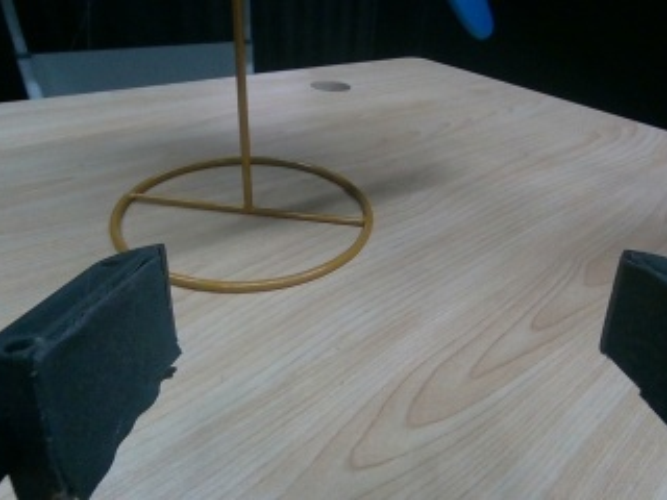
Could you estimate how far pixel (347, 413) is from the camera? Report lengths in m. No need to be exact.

0.17

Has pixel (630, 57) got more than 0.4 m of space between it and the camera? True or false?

True

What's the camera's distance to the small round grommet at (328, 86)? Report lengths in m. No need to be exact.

0.56

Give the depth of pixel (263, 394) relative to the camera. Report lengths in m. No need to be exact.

0.18

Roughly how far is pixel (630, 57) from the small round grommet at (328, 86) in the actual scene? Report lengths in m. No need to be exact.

0.70

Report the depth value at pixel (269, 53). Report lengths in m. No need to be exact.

2.35

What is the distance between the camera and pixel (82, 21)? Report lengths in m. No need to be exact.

1.61

